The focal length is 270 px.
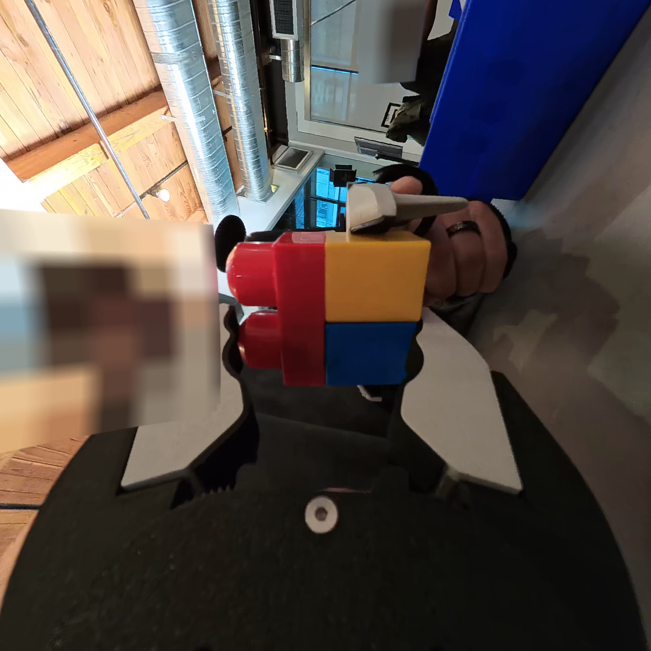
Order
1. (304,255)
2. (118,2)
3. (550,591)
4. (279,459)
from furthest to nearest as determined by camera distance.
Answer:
(118,2) → (279,459) → (304,255) → (550,591)

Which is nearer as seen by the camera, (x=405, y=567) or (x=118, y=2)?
(x=405, y=567)

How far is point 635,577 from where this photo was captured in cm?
9.0

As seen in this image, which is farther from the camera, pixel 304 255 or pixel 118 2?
pixel 118 2

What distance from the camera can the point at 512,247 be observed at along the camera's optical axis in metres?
0.196

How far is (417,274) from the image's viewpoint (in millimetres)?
103

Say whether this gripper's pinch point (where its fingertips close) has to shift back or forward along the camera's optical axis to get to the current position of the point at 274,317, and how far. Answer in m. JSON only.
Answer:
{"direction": "back", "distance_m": 0.026}

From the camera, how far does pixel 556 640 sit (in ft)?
0.121

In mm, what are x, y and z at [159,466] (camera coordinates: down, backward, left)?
(31, -60, 37)

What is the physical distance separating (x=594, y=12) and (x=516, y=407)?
10.27 inches

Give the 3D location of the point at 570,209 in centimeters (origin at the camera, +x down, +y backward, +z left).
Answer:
(-7.6, -18.0, -16.2)

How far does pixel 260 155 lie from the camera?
348.7cm

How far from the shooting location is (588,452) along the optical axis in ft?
0.390

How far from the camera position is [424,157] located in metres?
0.245

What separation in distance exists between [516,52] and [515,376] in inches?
8.72

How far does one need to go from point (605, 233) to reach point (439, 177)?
0.486 ft

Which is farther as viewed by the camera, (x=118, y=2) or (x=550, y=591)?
(x=118, y=2)

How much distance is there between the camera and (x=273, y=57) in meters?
3.687

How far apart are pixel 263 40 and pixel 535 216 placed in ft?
16.487

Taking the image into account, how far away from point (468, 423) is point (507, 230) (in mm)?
181

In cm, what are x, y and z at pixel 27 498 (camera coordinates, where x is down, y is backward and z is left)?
(160.0, -252.0, 274.9)

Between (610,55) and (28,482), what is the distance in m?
4.093

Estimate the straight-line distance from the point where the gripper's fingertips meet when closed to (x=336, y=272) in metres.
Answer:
0.043

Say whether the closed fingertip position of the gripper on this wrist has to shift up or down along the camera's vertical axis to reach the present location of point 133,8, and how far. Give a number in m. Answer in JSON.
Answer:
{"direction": "up", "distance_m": 2.698}

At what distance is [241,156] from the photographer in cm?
346.3

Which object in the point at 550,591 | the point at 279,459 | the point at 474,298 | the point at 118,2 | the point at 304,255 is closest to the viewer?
the point at 550,591

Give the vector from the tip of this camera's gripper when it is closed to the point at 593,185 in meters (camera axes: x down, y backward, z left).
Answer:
(-0.075, -0.022, -0.163)
